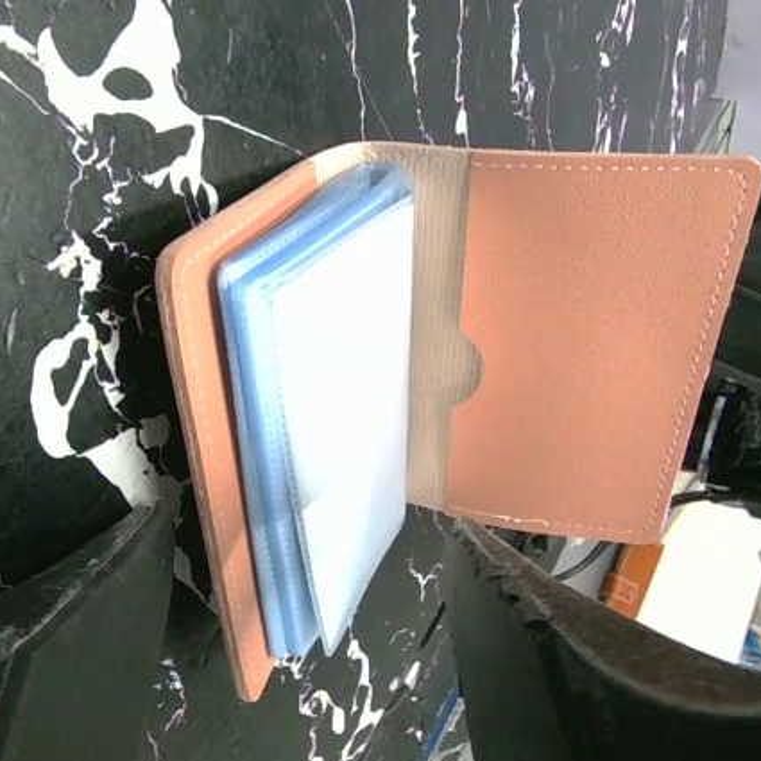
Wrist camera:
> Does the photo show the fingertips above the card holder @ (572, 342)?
no
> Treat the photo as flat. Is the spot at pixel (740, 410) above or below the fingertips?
above
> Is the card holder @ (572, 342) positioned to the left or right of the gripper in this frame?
right
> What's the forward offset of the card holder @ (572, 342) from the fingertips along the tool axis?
around 4.9 cm
